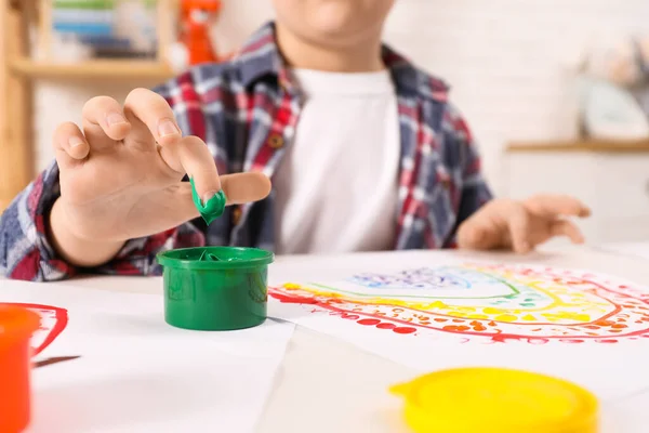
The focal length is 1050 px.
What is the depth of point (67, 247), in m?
0.706
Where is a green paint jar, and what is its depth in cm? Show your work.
Location: (215, 287)
Endpoints: (164, 288), (267, 286)
Apparent span = √((267 − 164)² + (288 − 286)²) = 103 px
Actual span ≈ 5.8 cm
Distance = focal length × actual span ÷ apparent span = 1050 × 5.8 ÷ 103 = 59.1 cm
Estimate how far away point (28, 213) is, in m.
0.720
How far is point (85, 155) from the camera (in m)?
0.613
